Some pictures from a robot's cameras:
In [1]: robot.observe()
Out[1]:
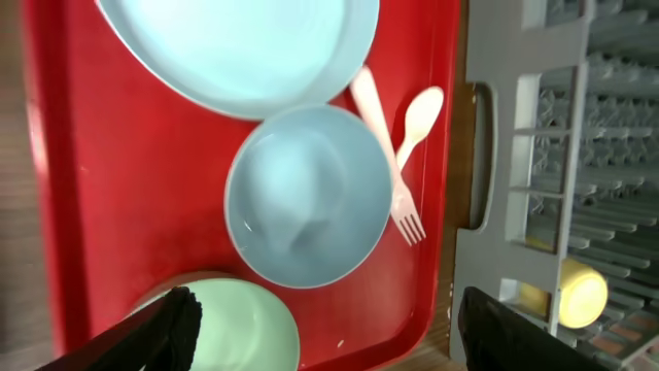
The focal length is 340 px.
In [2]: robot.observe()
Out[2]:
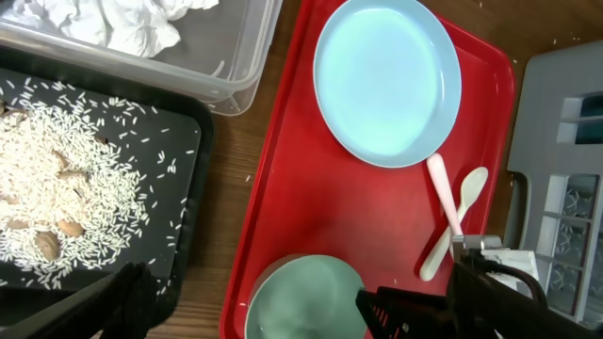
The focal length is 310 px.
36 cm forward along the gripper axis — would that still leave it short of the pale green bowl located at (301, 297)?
No.
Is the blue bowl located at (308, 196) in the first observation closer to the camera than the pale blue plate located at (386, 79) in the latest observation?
Yes.
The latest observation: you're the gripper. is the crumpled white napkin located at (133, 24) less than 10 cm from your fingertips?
No.
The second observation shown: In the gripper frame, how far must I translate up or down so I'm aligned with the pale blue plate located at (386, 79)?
1.4 cm up.
